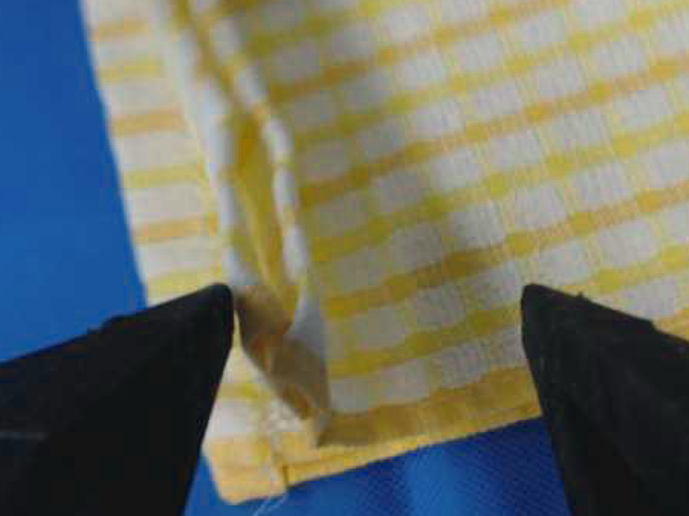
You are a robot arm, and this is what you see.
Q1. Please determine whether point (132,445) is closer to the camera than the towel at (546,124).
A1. yes

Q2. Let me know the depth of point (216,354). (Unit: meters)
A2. 0.146

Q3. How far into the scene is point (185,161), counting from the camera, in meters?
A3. 0.237

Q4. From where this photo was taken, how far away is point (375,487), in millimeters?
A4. 202

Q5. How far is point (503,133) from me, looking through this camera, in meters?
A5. 0.215

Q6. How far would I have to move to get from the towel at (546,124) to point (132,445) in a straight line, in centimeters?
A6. 12.9

